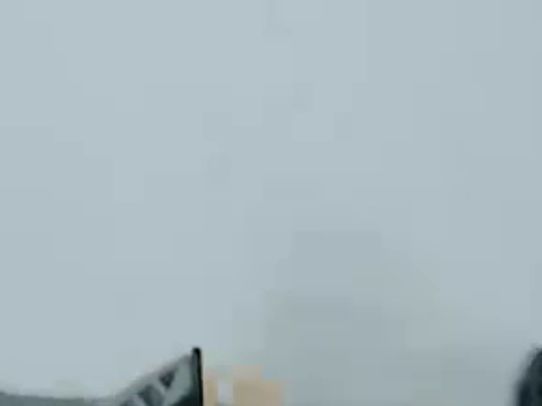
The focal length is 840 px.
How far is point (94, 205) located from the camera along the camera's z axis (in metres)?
0.429

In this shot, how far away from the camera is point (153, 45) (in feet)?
1.269

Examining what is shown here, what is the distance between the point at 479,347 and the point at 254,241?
152 mm

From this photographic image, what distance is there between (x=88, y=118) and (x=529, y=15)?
0.690 ft

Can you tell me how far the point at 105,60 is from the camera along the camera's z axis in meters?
0.389

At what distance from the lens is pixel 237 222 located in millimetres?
439

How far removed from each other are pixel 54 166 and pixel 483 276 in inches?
9.31

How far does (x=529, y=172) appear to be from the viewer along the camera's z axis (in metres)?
0.430

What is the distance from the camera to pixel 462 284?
18.34 inches

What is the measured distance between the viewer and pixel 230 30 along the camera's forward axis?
385 millimetres

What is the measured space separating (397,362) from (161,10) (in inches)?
9.16

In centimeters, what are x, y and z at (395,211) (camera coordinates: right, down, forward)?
(6.6, 0.4, 44.0)

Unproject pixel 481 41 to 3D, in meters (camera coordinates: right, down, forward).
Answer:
(0.098, -0.075, 0.391)

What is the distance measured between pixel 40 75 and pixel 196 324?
0.162m

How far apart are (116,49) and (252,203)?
0.340 ft

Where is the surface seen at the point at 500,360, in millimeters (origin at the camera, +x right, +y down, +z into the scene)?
(134, 92, 487)

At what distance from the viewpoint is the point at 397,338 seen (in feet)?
1.579

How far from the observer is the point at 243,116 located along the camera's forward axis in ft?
1.337
